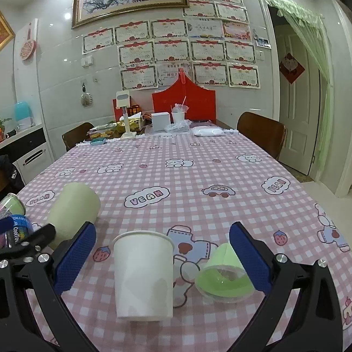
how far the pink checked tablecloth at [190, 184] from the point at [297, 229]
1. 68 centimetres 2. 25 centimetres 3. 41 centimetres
2. 25 centimetres
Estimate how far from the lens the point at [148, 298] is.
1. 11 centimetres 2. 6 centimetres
1. 11 centimetres
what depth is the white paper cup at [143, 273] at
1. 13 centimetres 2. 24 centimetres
1. 13 centimetres
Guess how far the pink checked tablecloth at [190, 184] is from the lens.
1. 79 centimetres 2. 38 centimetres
2. 38 centimetres
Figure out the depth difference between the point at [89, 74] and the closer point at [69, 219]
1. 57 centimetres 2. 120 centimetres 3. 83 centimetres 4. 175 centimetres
3. 83 centimetres
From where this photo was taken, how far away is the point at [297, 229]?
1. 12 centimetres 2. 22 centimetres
2. 22 centimetres
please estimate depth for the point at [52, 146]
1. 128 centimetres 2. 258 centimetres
1. 128 centimetres
